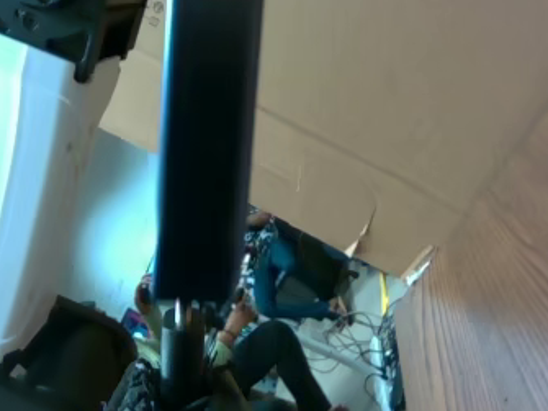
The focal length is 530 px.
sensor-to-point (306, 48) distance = 29.6 inches
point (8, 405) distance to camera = 11.0 inches
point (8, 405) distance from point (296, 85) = 23.6 inches
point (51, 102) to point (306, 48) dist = 22.4 inches
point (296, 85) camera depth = 30.5 inches
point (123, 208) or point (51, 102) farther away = point (123, 208)
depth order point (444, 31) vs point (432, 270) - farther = point (432, 270)
